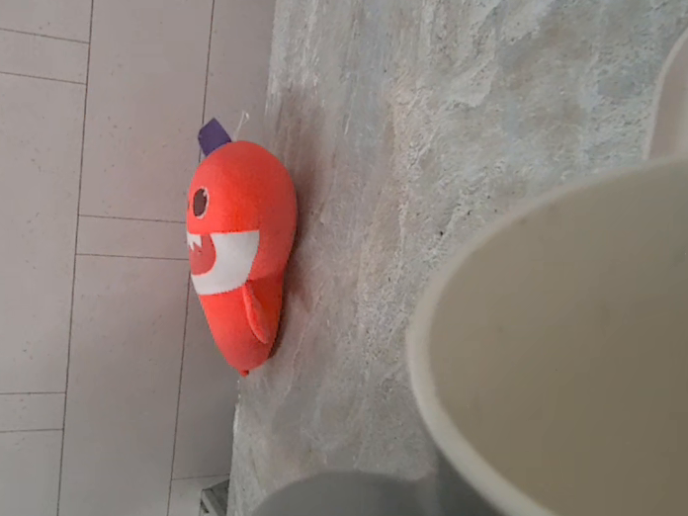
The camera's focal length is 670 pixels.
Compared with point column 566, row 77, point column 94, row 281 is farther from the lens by 32.6 cm.
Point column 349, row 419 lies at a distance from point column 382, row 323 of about 7.7 cm.
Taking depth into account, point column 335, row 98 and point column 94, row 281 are 31.6 cm apart.
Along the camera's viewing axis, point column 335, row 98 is 52.7 cm out.
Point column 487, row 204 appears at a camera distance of 37.6 cm.
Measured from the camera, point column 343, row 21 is 52.4 cm away.
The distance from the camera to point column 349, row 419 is 49.1 cm.
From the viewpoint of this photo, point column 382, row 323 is 46.1 cm away.
